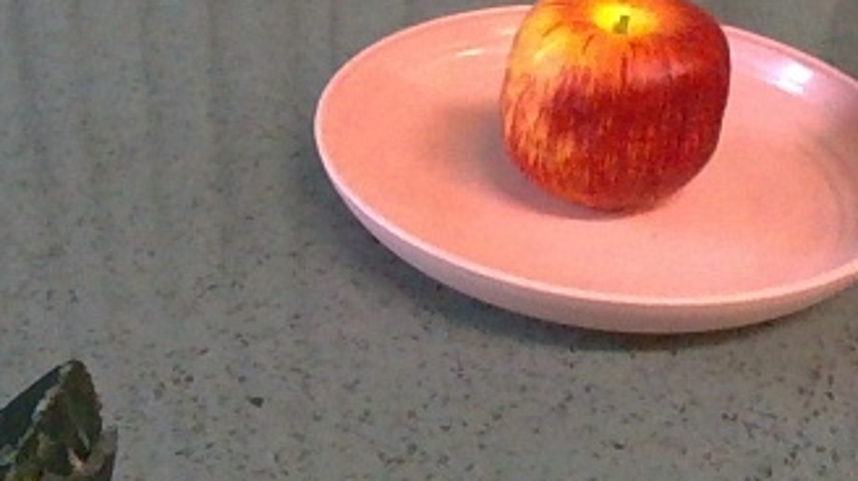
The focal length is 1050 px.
Of the plate at column 806, row 207 and the apple at column 616, row 95, the manipulator's fingertips sit nearer to the apple.
